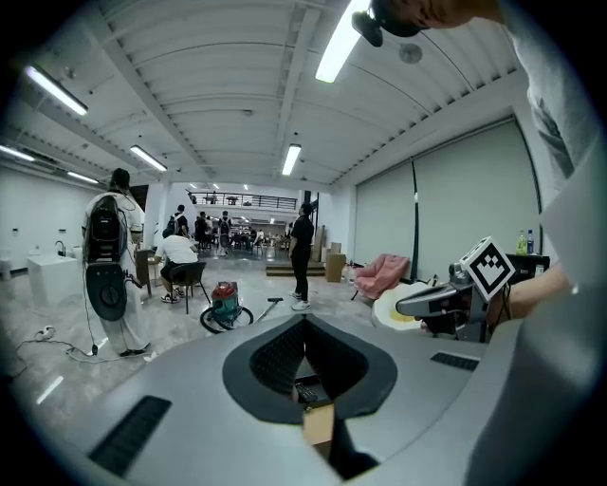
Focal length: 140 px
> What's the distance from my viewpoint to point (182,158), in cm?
About 257.4 centimetres.
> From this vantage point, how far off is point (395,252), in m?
About 2.366 metres.
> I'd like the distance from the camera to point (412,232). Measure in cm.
About 203.9 centimetres.
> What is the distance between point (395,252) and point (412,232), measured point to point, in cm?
About 48.6 centimetres.
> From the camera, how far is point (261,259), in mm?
About 4518 millimetres.
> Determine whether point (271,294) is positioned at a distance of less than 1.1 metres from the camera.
No.
